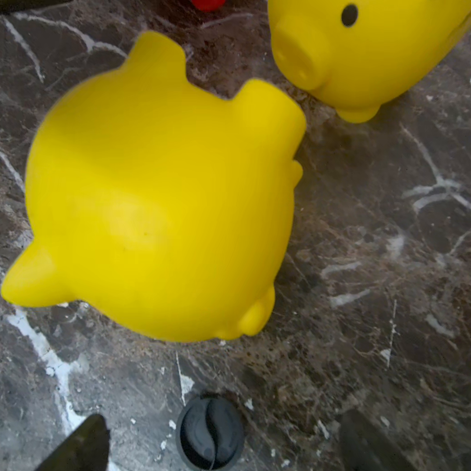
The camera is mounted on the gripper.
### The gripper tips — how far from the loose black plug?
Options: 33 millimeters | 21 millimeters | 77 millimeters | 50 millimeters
77 millimeters

